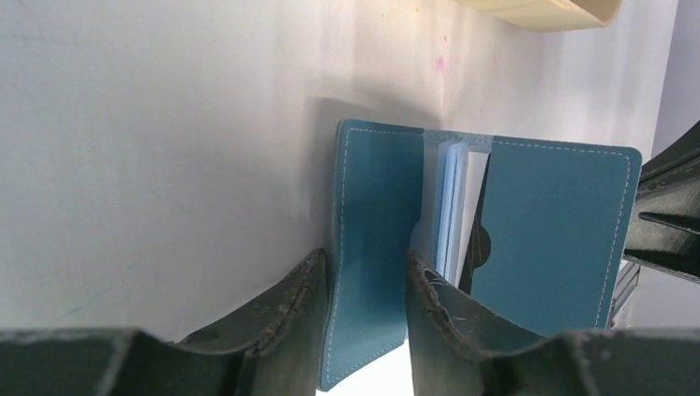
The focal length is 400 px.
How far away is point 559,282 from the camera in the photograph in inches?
6.13

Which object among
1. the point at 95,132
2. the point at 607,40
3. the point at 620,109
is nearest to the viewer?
the point at 95,132

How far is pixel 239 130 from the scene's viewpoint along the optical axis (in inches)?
4.88

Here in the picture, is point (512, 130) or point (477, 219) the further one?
point (512, 130)

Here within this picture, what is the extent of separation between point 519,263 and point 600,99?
0.290 metres

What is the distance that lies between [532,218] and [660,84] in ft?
1.904

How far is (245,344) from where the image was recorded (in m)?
0.066

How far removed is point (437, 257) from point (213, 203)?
88 mm

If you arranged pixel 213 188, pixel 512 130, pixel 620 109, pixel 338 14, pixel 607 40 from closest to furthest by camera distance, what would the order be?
pixel 213 188
pixel 338 14
pixel 512 130
pixel 607 40
pixel 620 109

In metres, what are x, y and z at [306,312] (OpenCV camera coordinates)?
(-0.011, 0.029, 0.101)

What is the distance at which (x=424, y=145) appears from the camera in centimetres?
16.4

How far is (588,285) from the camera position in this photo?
0.153 m

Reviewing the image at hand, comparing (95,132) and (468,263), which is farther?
(468,263)

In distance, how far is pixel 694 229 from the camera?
0.189 metres

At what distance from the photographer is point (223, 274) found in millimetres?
128

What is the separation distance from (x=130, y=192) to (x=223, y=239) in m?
0.030

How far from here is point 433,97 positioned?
188 millimetres

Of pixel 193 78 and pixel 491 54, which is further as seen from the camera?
pixel 491 54

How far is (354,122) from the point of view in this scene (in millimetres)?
145

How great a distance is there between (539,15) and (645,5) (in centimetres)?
34.6

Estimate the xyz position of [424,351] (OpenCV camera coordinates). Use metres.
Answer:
(0.017, 0.036, 0.091)

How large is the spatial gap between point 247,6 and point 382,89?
2.48 inches

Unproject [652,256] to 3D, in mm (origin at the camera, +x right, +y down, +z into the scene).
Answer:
(157, 30, 199)
